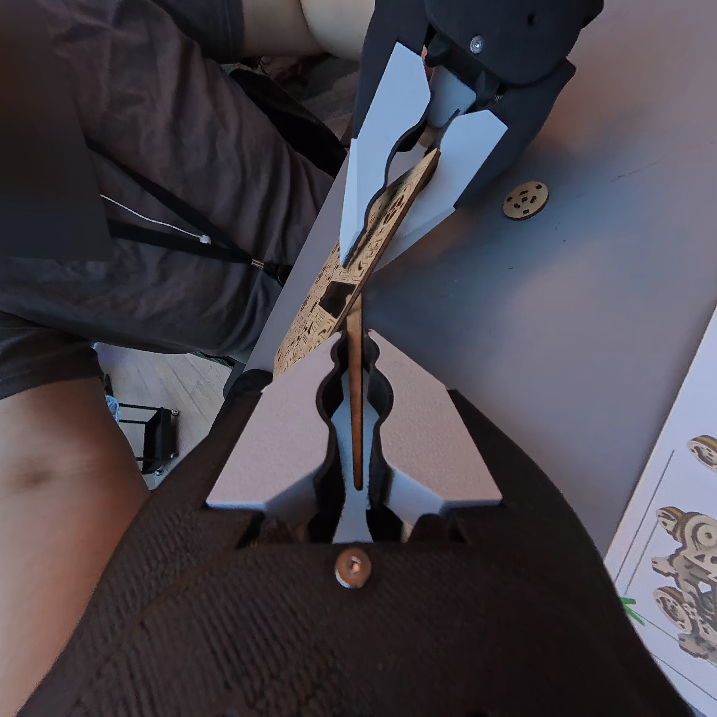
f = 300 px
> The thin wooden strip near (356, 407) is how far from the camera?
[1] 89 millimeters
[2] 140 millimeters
[2] 140 millimeters
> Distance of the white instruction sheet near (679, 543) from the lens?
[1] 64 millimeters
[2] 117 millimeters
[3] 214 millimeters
[2] 117 millimeters
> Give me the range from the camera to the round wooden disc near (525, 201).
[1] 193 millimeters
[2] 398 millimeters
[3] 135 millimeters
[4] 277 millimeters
[1] 193 millimeters
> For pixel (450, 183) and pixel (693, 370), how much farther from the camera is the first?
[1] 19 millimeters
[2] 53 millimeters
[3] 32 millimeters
[3] 32 millimeters
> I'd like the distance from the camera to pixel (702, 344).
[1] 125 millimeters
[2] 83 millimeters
[1] 125 millimeters
